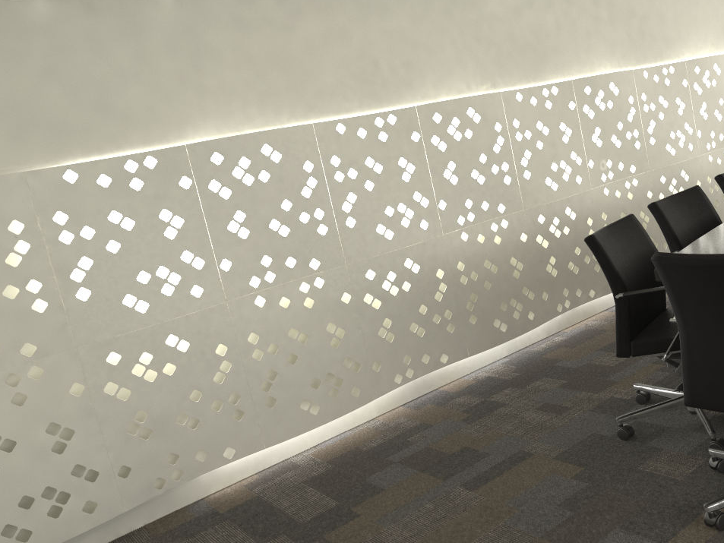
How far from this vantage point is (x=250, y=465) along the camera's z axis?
9.47ft

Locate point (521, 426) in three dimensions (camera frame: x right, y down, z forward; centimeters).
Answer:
(65, 63, 274)

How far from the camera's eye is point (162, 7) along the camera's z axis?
2709 millimetres

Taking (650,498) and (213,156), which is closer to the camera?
(650,498)

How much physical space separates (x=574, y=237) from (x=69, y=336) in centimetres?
277

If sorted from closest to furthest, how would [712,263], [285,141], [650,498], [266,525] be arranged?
[712,263]
[650,498]
[266,525]
[285,141]

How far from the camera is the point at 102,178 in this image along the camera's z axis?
2.58m

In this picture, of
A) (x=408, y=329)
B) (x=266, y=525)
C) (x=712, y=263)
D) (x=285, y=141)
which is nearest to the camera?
(x=712, y=263)

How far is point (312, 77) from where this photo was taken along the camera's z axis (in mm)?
3072

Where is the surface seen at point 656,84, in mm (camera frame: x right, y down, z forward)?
(1934, -1226, 4410)

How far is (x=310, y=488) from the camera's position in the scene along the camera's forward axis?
2619 mm

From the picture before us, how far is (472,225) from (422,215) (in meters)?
0.36

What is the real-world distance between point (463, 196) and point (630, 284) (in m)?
1.28

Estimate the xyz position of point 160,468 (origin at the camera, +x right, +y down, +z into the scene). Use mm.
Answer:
(-785, 768, 2632)

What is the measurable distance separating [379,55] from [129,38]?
1.19 meters

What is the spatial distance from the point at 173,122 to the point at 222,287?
2.27 feet

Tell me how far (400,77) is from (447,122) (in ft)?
1.07

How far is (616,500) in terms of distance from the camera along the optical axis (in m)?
2.04

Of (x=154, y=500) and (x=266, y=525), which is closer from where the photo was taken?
(x=266, y=525)

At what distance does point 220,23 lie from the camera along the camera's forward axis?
2.84 m

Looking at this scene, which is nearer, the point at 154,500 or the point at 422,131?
the point at 154,500

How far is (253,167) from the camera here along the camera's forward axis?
111 inches

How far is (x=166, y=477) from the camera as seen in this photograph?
2646mm
